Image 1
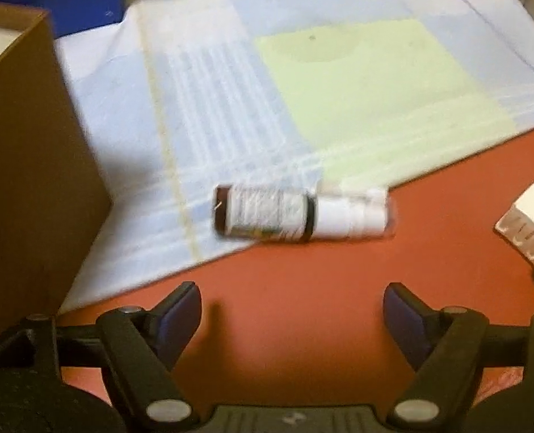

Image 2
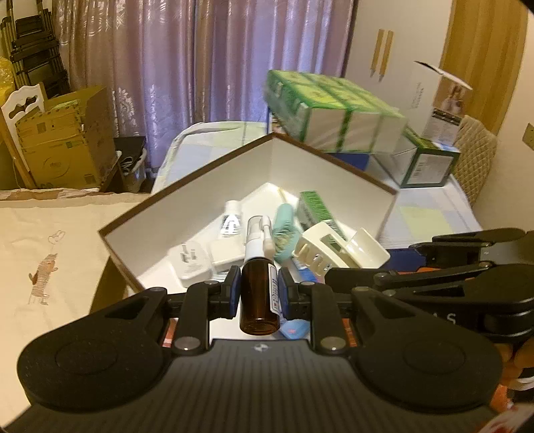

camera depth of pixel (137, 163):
135.5 centimetres
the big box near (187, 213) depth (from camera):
34.9 centimetres
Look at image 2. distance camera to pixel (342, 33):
110.5 centimetres
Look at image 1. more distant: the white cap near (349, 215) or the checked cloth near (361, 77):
the checked cloth
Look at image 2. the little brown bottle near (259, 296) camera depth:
12.8 centimetres
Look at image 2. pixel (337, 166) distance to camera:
39.3 centimetres
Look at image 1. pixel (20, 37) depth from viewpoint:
10.5 centimetres
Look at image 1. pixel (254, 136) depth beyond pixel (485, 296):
4.0 centimetres
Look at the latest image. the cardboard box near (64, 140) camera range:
73.3 centimetres
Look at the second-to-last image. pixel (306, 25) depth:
29.0 centimetres
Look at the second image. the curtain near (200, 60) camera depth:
115.3 centimetres
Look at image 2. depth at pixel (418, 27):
57.8 centimetres
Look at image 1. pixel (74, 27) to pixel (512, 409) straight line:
33.2 centimetres
